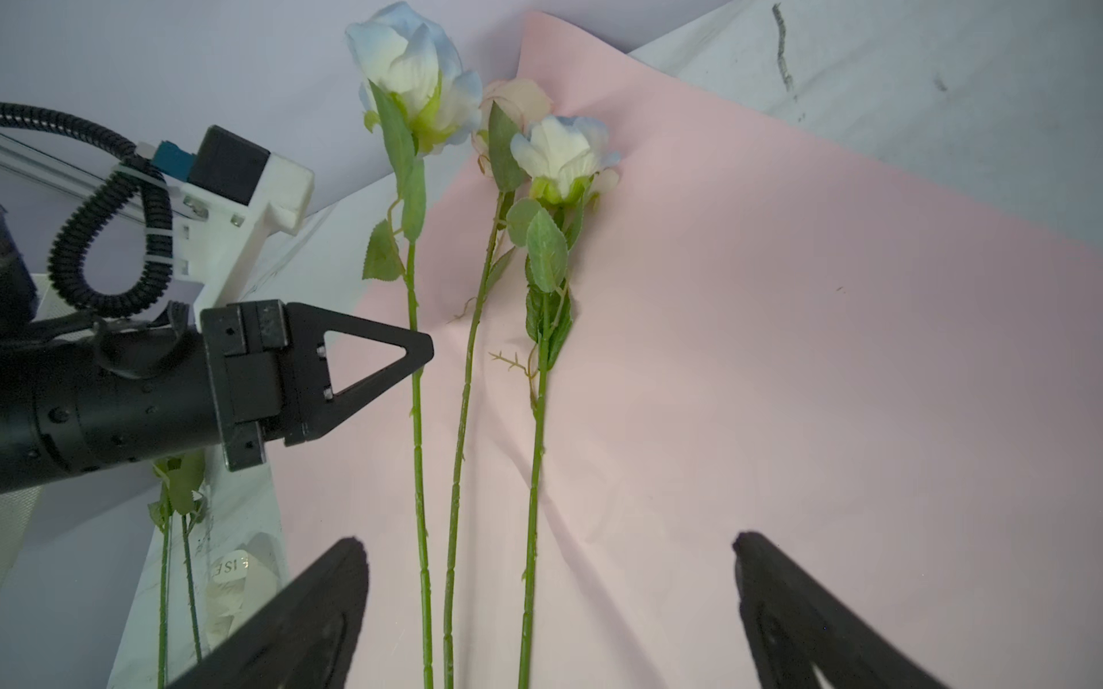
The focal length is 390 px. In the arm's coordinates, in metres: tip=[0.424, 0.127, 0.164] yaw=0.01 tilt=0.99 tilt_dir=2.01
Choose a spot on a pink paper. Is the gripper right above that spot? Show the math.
Pink paper: at (829, 374)
Going straight down, the gripper lands at: (682, 527)
Error right in the picture ≈ 0.081 m
Error up in the picture ≈ 0.065 m
Picture right, in the arm's axes = (cos(yaw), sin(yaw)) = (cos(0.01), sin(0.01)) = (1.000, 0.010)
Picture up, in the arm's axes = (-sin(yaw), cos(yaw)) = (-0.010, 1.000)
Move = error right * picture right + error up * picture up = 0.081 * (1.000, 0.010) + 0.065 * (-0.010, 1.000) = (0.080, 0.066) m
New position = tip + move = (0.424, 0.127) + (0.080, 0.066) = (0.504, 0.193) m
Distance to move = sqrt(0.080^2 + 0.066^2) = 0.104 m
Lined up (within 0.02 m)? 0.104 >= 0.02, so no
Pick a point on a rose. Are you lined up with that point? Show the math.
Rose: at (560, 154)
Going straight down, the gripper lands at: (682, 527)
Error right in the picture ≈ -0.035 m
Error up in the picture ≈ 0.213 m
Picture right, in the arm's axes = (cos(yaw), sin(yaw)) = (cos(0.01), sin(0.01)) = (1.000, 0.010)
Picture up, in the arm's axes = (-sin(yaw), cos(yaw)) = (-0.010, 1.000)
Move = error right * picture right + error up * picture up = -0.035 * (1.000, 0.010) + 0.213 * (-0.010, 1.000) = (-0.037, 0.213) m
New position = tip + move = (0.424, 0.127) + (-0.037, 0.213) = (0.387, 0.340) m
Distance to move = sqrt((-0.037)^2 + 0.213^2) = 0.216 m
Lined up (within 0.02 m)? 0.216 >= 0.02, so no
